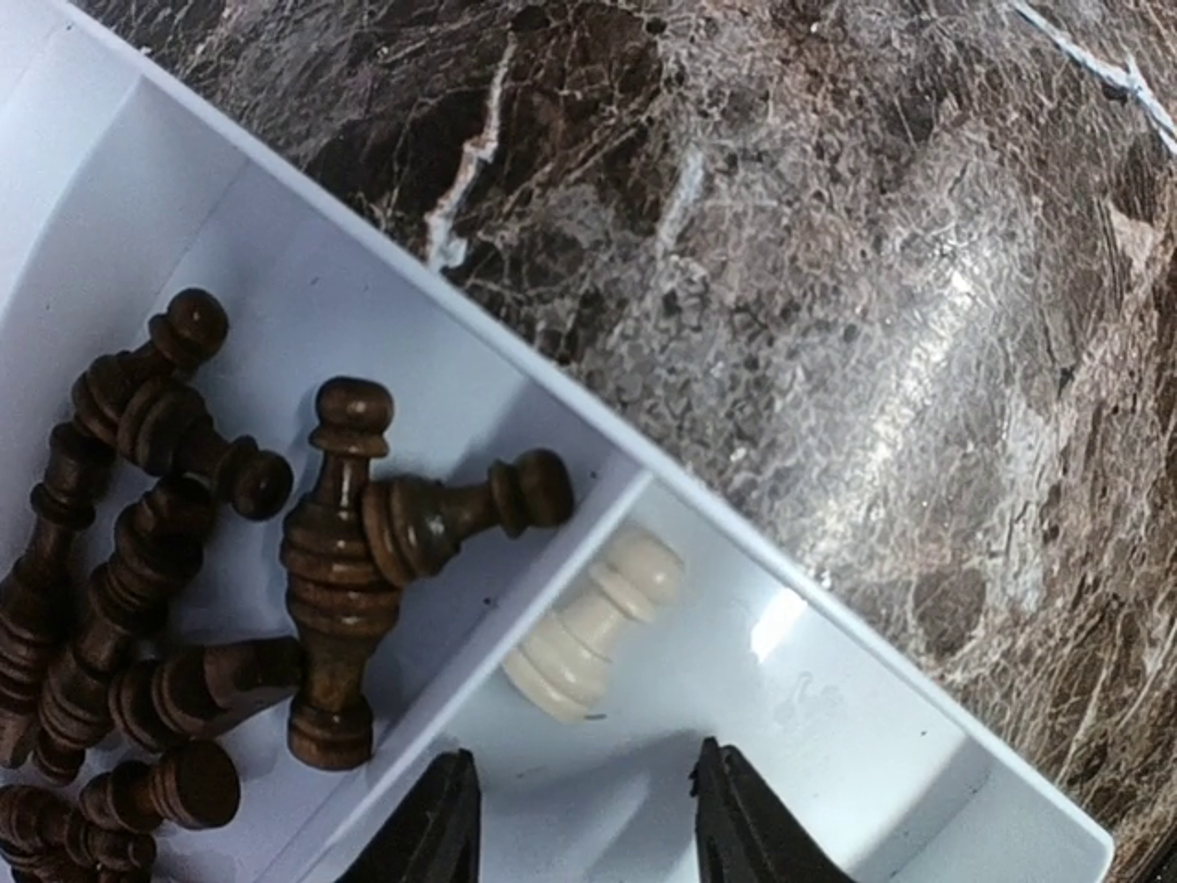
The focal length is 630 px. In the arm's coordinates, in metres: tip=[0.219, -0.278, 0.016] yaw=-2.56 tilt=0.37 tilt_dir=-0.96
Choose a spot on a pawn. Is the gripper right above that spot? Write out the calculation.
Pawn: pixel (561, 663)
Spot straight below the gripper: (588, 770)
Error right in the picture ~ -0.003 m
Error up in the picture ~ 0.024 m
Picture right, in the arm's axes = (cos(yaw), sin(yaw)) = (cos(-2.56), sin(-2.56)) = (-0.836, -0.549)
Picture up, in the arm's axes = (-sin(yaw), cos(yaw)) = (0.549, -0.836)
Move = error right * picture right + error up * picture up = -0.003 * (-0.836, -0.549) + 0.024 * (0.549, -0.836) = (0.016, -0.018) m
Target = tip + move = (0.219, -0.278) + (0.016, -0.018) = (0.235, -0.296) m
Length of the move = sqrt(0.016**2 + (-0.018)**2) = 0.024 m
Lined up (within 0.02 m)? 0.024 >= 0.02, so no
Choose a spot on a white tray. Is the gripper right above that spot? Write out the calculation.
White tray: pixel (137, 197)
Spot straight below the gripper: (588, 770)
Error right in the picture ~ -0.079 m
Error up in the picture ~ 0.100 m
Picture right, in the arm's axes = (cos(yaw), sin(yaw)) = (cos(-2.56), sin(-2.56)) = (-0.836, -0.549)
Picture up, in the arm's axes = (-sin(yaw), cos(yaw)) = (0.549, -0.836)
Move = error right * picture right + error up * picture up = -0.079 * (-0.836, -0.549) + 0.100 * (0.549, -0.836) = (0.121, -0.040) m
Target = tip + move = (0.219, -0.278) + (0.121, -0.040) = (0.340, -0.318) m
Length of the move = sqrt(0.121**2 + (-0.040)**2) = 0.127 m
Lined up (within 0.02 m)? 0.127 >= 0.02, so no
